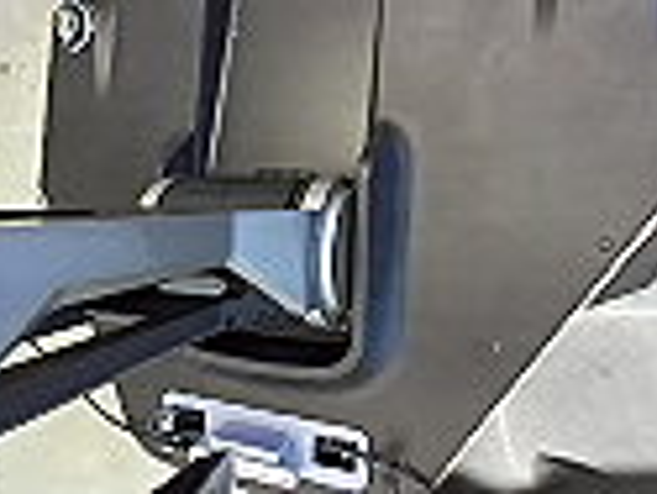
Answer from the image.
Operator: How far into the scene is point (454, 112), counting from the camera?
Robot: About 38.6 cm.
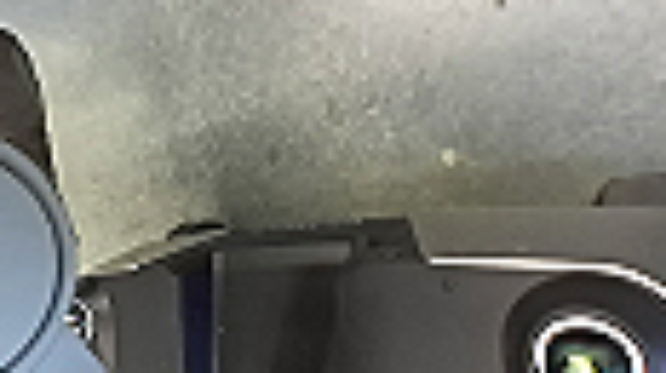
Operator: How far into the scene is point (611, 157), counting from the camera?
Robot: About 52.4 cm.
